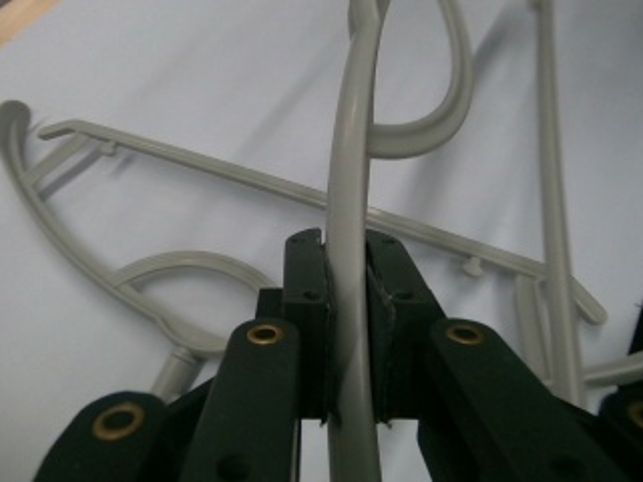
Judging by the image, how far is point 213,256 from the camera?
9.30 inches

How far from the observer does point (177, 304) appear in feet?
0.75

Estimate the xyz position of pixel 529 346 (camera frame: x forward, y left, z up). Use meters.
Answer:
(0.204, -0.094, -0.048)

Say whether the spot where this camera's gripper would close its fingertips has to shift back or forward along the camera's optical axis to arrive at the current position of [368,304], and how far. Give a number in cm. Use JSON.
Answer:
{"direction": "back", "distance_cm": 2.9}

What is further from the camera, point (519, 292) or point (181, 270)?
point (181, 270)

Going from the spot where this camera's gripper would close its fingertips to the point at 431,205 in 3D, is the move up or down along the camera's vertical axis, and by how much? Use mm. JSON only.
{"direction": "up", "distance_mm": 27}

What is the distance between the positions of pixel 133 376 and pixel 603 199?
26.3 centimetres

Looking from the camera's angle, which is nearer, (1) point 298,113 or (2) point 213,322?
(2) point 213,322

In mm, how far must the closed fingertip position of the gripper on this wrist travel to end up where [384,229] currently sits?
130

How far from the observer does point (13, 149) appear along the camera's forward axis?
0.28 metres

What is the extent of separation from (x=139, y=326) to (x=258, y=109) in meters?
0.16

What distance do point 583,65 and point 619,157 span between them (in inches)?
3.10

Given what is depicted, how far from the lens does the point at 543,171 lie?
25.6cm

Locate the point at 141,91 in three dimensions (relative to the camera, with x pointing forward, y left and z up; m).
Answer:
(0.319, 0.135, 0.112)

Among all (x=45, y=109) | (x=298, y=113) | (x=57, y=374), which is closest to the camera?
(x=57, y=374)

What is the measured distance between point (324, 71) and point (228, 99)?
72 mm

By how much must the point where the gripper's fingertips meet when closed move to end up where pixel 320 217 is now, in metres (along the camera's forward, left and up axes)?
(0.137, 0.004, 0.021)

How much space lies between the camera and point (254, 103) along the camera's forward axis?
0.995 feet

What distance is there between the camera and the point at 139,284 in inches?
9.32

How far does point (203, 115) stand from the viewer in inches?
11.84

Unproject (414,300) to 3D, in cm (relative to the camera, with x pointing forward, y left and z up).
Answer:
(7.5, -1.6, -1.0)

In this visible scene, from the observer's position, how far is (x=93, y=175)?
0.917ft

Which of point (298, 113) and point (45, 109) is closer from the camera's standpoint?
point (298, 113)

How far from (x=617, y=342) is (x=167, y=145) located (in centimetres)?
27.1

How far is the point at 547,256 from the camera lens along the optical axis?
0.746ft

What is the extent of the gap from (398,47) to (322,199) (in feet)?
0.49

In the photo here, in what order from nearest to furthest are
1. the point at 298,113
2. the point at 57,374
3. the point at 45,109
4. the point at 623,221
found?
1. the point at 57,374
2. the point at 623,221
3. the point at 298,113
4. the point at 45,109
